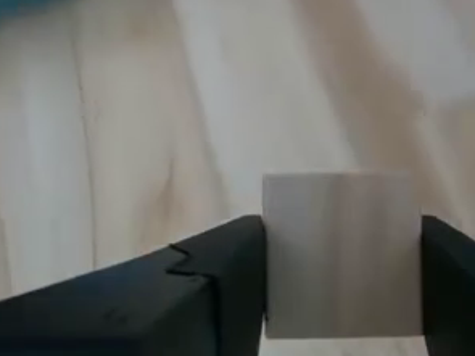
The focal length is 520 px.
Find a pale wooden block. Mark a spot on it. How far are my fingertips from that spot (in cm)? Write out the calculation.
Where the fingertips would meet: pixel (335, 245), depth ≈ 11.0 cm
Pale wooden block: pixel (340, 218), depth ≈ 9.5 cm
Forward = object depth - fingertip depth = 9.5 - 11.0 = -1.5 cm
Right of the fingertips ≈ 0.0 cm
Down from the fingertips ≈ -0.7 cm
Distance = √(forward² + right² + down²) = √((-1.5)² + 0.0² + (-0.7)²) = 1.7 cm
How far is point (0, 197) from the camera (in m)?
0.309
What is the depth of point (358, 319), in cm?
9.4
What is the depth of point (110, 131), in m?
0.315
